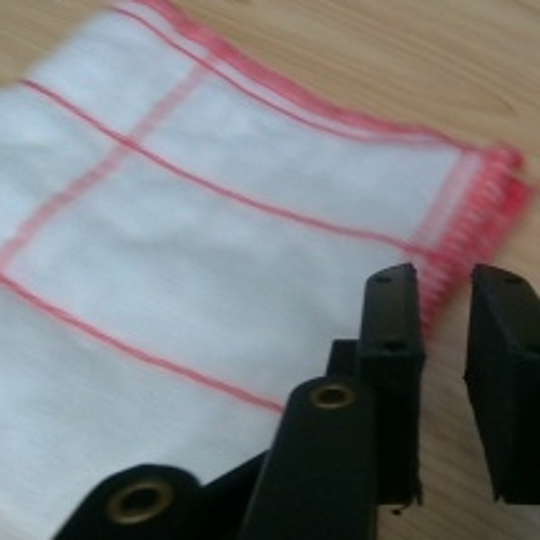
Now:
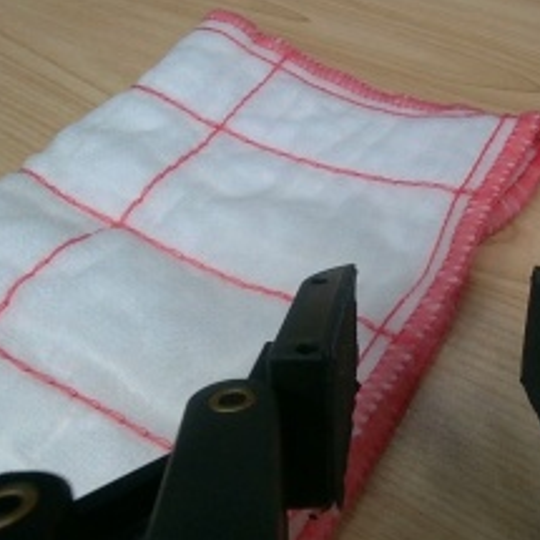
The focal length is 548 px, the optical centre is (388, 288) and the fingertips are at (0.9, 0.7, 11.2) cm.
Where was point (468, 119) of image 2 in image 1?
[426, 149]
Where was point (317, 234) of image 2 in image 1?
[242, 295]
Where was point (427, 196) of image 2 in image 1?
[374, 251]
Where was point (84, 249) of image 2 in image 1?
out of view
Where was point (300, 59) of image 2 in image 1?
[233, 56]
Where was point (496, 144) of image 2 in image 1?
[455, 186]
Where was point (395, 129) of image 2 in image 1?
[342, 157]
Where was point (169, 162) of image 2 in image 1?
[60, 189]
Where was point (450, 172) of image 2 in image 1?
[402, 220]
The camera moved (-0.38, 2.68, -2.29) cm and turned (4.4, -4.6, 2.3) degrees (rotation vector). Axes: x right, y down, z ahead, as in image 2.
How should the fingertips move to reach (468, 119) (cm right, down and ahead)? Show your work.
In image 1: (426, 149)
Lens distortion: small
Corrected for the turn = (426, 149) rotated by (-4.4, 4.6, -2.3) degrees = (465, 190)
Disparity in y = 190 - 119 = 71 px
Pixels from centre = 190 - 288 = -98 px
Depth = (focal length * move down - pixels from centre * move ahead) / disparity = (548 * 2.68 - (-98) * (-2.29)) / 71 = (1468.64 - 224.42) / 71 = 1244.22 / 71 = 17.5 cm
Right of the camera = (x - centre x) * depth / focal length = (468 - 388) * 17.5 / 548 = 2.6 cm
Down from the camera = (y - centre y) * depth / focal length = (119 - 288) * 17.5 / 548 = -5.4 cm
Offset = (right, down, depth) - fingertips = (2.6, -5.4, 17.5) - (0.9, 0.7, 11.2) = (1.7, -6.1, 6.3) cm
Between the fingers? no
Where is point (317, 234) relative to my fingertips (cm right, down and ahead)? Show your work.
In image 1: (242, 295)
Lens distortion: small
Corrected for the turn = (242, 295) rotated by (-4.4, 4.6, -2.3) degrees = (289, 342)
Disparity in y = 342 - 234 = 108 px
Pixels from centre = 342 - 288 = 54 px
Depth = (focal length * move down - pixels from centre * move ahead) / disparity = (548 * 2.68 - 54 * (-2.29)) / 108 = (1468.64 - (-123.66)) / 108 = 1592.3 / 108 = 14.7 cm
Right of the camera = (x - centre x) * depth / focal length = (317 - 388) * 14.7 / 548 = -1.9 cm
Down from the camera = (y - centre y) * depth / focal length = (234 - 288) * 14.7 / 548 = -1.4 cm
Offset = (right, down, depth) - fingertips = (-1.9, -1.4, 14.7) - (0.9, 0.7, 11.2) = (-2.8, -2.1, 3.5) cm
Between the fingers? no
